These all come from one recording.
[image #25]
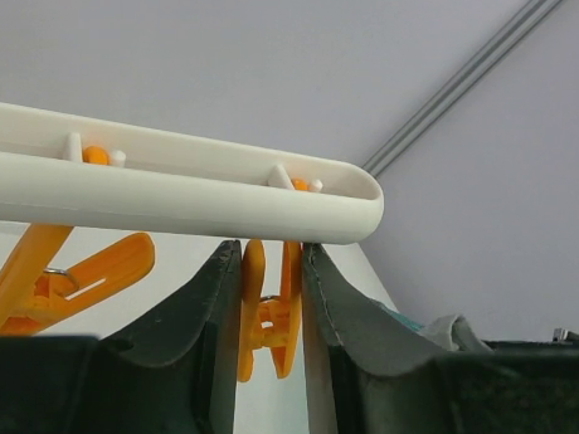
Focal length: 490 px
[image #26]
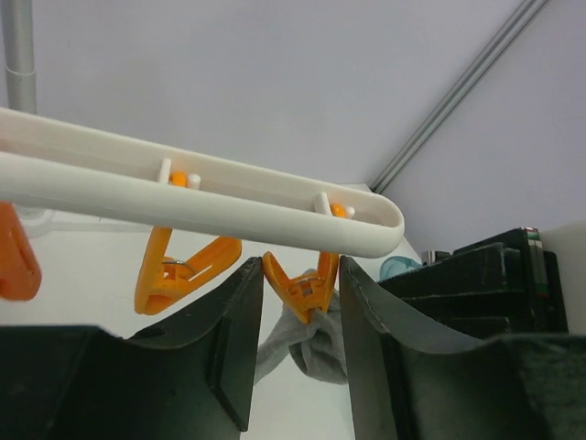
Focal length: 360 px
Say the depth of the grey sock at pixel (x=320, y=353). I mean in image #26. The estimated depth of the grey sock at pixel (x=320, y=353) from the camera is 178mm.
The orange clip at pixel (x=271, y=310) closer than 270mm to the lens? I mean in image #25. Yep.
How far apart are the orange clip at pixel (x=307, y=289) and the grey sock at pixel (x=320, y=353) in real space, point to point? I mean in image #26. A straight line from the orange clip at pixel (x=307, y=289) to the grey sock at pixel (x=320, y=353) would be 45mm long.
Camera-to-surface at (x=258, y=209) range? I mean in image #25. The distance from the camera to the surface at (x=258, y=209) is 114mm.
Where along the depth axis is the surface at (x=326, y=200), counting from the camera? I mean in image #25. The depth at the surface at (x=326, y=200) is 125mm.
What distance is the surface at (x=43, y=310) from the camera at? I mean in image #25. The distance between the lens and the surface at (x=43, y=310) is 131mm.
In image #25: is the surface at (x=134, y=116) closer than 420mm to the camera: Nope.
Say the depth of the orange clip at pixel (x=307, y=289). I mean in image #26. The photo places the orange clip at pixel (x=307, y=289) at a depth of 152mm.
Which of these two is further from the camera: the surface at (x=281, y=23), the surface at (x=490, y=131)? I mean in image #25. Between the surface at (x=490, y=131) and the surface at (x=281, y=23), the one that lies farther from the camera is the surface at (x=490, y=131).
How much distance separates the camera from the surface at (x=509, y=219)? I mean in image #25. The surface at (x=509, y=219) has a depth from the camera of 843mm.
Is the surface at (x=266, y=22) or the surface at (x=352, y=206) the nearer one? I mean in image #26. Of the two, the surface at (x=266, y=22) and the surface at (x=352, y=206), the one nearest the camera is the surface at (x=352, y=206).
